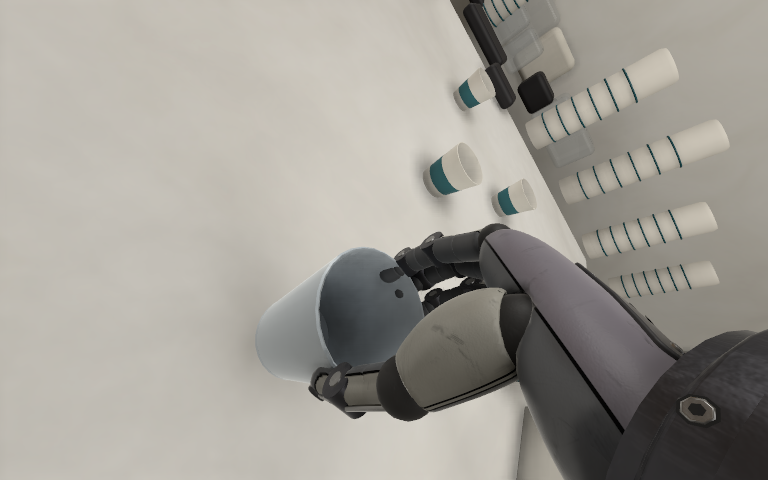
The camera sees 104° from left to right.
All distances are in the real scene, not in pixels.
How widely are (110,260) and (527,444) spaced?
1.823 feet

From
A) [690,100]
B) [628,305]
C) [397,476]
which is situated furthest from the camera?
[690,100]

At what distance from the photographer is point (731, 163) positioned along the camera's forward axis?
1250mm

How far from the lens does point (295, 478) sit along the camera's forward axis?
23.0 centimetres

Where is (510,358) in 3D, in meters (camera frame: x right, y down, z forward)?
(0.031, 0.029, 0.074)

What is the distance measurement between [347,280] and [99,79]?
234 millimetres

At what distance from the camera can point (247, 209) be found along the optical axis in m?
0.269

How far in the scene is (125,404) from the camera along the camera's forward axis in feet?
0.585

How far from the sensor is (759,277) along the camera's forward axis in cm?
141.7

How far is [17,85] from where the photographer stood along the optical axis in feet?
0.615

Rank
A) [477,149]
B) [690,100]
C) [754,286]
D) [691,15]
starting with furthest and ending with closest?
[754,286]
[690,100]
[691,15]
[477,149]

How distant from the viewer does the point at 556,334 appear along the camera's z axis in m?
0.063

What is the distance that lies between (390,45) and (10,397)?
0.638 meters

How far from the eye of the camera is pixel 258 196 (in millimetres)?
280

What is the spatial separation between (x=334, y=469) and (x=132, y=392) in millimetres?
164

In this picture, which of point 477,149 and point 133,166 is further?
point 477,149

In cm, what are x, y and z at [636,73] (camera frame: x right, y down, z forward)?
(78.1, -51.5, 93.8)

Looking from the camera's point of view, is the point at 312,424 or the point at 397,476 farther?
the point at 397,476

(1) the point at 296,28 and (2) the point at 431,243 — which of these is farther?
(1) the point at 296,28

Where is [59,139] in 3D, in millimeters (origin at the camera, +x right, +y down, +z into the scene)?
(-207, -64, 194)

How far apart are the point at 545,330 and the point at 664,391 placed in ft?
0.075

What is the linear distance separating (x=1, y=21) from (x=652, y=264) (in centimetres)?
218.3

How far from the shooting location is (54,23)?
8.29 inches
